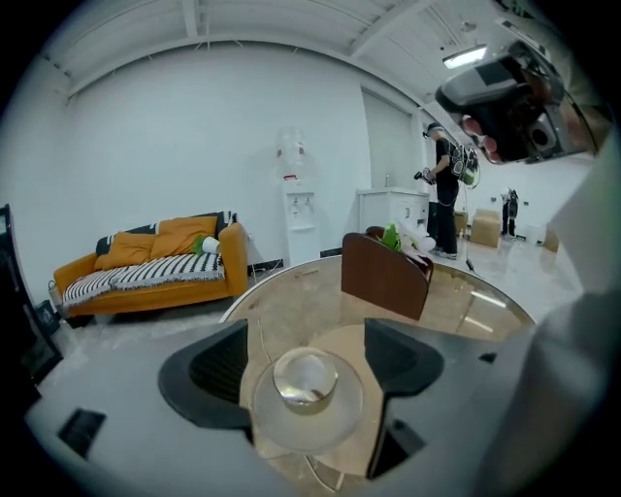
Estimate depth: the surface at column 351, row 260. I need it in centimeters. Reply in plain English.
Approximately 26.7 cm.
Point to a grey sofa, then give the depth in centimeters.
I don't see any grey sofa in this image.
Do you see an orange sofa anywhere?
Yep.
